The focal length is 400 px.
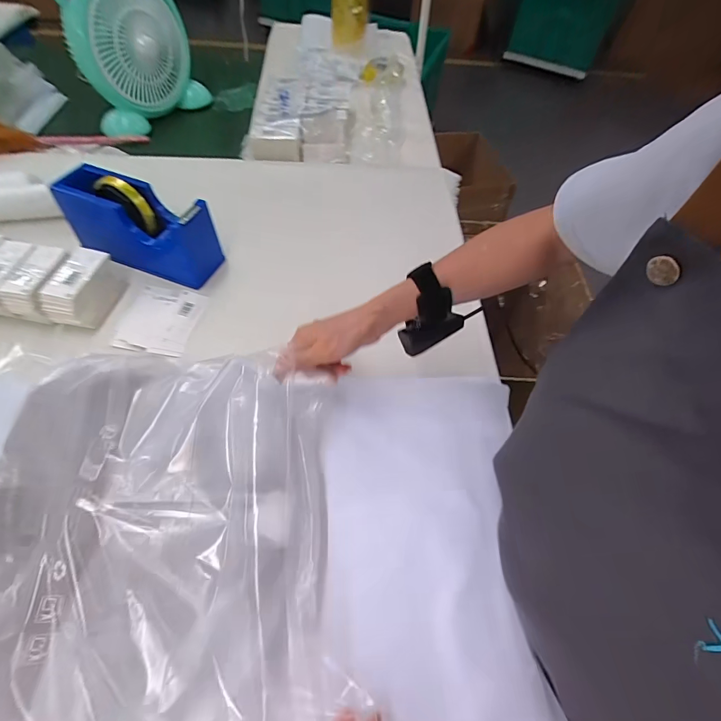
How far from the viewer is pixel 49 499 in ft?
1.056

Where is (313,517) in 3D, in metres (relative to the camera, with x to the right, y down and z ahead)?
(-0.046, 0.151, 0.384)

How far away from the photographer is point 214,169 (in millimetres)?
809

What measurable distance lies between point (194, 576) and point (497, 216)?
1479 millimetres

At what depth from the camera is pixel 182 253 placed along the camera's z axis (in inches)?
22.49

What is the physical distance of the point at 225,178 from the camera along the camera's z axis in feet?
2.715

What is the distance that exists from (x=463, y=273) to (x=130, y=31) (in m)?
0.869

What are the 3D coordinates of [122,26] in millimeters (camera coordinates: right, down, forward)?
(-453, -636, 759)

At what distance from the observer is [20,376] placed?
417 millimetres

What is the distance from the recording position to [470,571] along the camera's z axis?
379 mm

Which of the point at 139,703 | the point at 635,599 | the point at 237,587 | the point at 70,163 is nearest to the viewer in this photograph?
the point at 635,599

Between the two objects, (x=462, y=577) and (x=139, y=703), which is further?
(x=462, y=577)

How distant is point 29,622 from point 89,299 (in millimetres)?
369

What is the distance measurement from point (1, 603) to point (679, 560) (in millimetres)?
410

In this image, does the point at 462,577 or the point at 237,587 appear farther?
the point at 462,577

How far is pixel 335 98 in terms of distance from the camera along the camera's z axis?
2.692 feet

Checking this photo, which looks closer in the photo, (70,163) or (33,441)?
(33,441)

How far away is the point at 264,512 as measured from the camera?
353 millimetres

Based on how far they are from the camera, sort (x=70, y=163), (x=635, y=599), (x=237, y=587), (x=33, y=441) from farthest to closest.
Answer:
(x=70, y=163)
(x=33, y=441)
(x=237, y=587)
(x=635, y=599)

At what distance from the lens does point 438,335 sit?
44.8 cm

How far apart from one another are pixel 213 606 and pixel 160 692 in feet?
0.182

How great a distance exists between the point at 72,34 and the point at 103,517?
902mm

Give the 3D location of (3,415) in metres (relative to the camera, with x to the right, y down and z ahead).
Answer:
(-0.351, 0.054, 0.392)
